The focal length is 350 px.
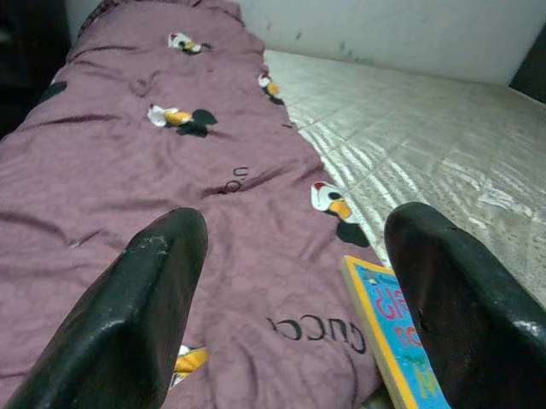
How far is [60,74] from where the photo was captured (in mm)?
711

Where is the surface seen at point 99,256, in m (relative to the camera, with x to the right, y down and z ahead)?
(-0.173, 0.052, 0.344)

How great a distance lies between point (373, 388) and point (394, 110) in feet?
2.763

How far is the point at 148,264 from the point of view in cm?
6.6

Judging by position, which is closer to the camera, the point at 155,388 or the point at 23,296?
the point at 155,388

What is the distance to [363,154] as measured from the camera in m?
0.704

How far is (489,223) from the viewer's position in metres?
0.582

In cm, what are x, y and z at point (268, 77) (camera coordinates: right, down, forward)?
(-1.7, -33.0, 91.1)

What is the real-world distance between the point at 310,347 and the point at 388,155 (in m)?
0.544

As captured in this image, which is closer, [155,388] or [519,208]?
[155,388]

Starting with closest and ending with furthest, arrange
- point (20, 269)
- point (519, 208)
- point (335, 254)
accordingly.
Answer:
point (20, 269), point (335, 254), point (519, 208)

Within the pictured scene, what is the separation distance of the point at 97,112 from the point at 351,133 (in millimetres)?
506

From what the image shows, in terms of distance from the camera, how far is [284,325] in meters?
0.278

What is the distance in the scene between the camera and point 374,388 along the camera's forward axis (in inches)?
11.21

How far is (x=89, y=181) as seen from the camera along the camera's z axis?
1.449ft

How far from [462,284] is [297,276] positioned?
27.2cm

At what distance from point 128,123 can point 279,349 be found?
0.475 m

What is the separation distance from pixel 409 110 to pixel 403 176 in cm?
43.7

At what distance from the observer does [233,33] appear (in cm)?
105.1

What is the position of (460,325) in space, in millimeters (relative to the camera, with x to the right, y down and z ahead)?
(35, 23, 66)

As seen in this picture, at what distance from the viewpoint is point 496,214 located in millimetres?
612

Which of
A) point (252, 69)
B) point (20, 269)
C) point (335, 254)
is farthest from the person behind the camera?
point (252, 69)

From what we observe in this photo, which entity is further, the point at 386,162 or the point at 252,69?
the point at 252,69
